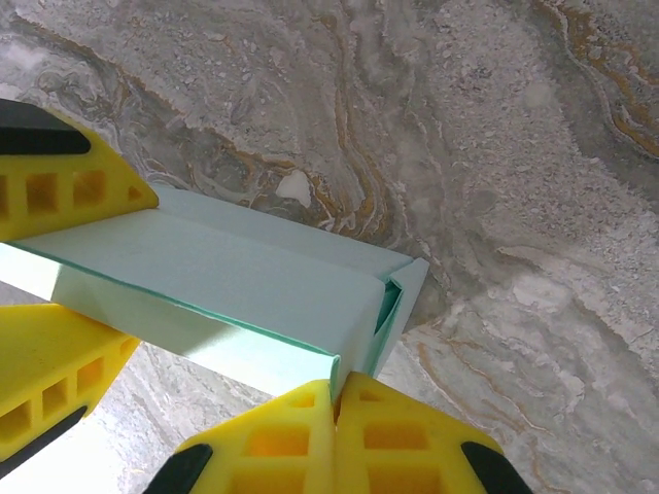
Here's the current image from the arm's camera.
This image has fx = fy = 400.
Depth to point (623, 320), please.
17.7 centimetres
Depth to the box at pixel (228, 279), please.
9.5 centimetres
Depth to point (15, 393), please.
10.4 centimetres
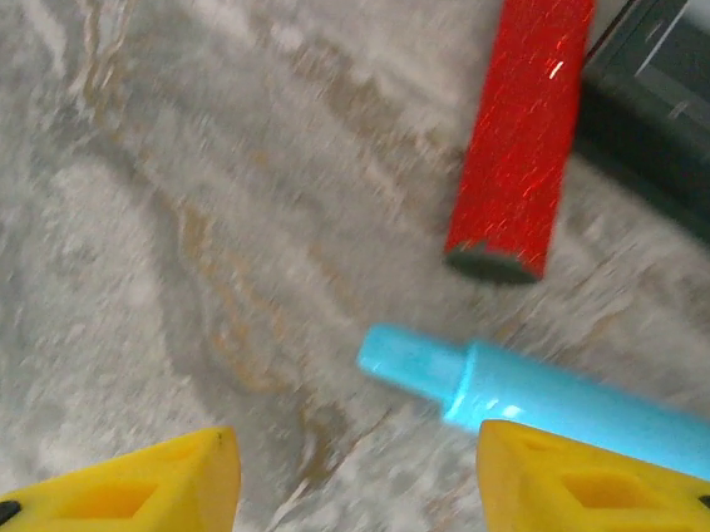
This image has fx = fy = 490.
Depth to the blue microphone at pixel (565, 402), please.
16.7 centimetres
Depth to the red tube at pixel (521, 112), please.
18.8 centimetres
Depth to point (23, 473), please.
17.4 centimetres
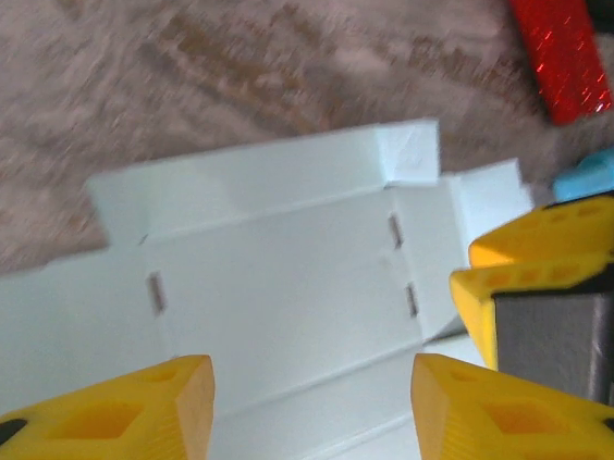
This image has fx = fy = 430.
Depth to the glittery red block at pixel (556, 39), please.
28.2 centimetres
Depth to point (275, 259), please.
24.4 centimetres
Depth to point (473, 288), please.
16.3 centimetres
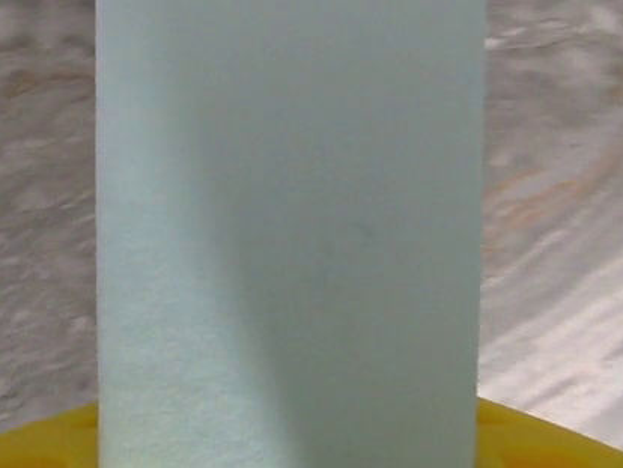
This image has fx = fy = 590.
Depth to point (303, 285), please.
6.4 centimetres
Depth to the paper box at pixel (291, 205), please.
6.3 centimetres
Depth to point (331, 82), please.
6.2 centimetres
